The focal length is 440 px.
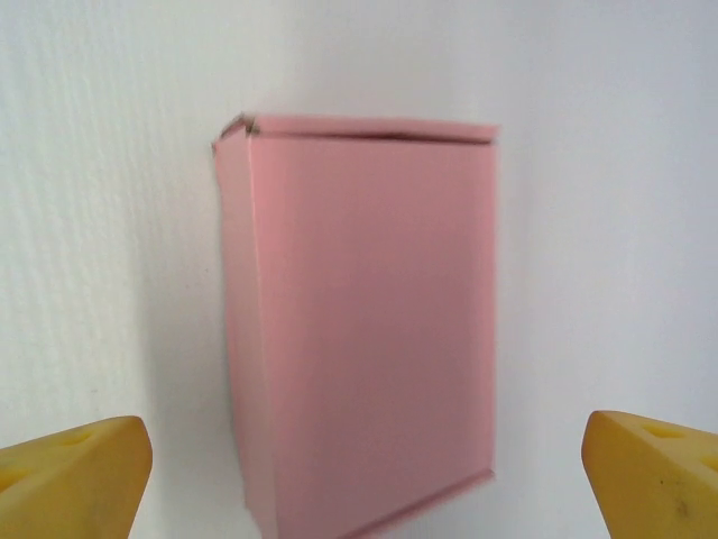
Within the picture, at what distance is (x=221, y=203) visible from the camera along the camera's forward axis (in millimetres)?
161

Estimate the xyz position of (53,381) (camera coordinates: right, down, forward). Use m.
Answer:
(-0.099, 0.036, 0.140)

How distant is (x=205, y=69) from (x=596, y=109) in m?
0.238

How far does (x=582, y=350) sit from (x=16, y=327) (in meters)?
0.303

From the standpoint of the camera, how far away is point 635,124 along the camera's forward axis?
0.982 ft

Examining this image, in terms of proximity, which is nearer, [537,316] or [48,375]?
[48,375]

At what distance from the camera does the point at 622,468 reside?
82mm

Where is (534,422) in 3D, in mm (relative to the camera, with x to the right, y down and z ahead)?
(109, 97, 274)

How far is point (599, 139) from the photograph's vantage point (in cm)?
28.0

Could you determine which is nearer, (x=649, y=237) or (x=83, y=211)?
(x=83, y=211)

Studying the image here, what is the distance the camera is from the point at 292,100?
0.564 feet

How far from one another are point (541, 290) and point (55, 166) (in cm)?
24.5

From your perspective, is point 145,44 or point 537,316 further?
point 537,316

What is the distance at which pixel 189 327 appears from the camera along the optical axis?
0.160m

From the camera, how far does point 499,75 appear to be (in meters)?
0.228

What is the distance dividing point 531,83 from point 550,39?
0.099 ft

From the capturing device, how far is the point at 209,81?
155mm
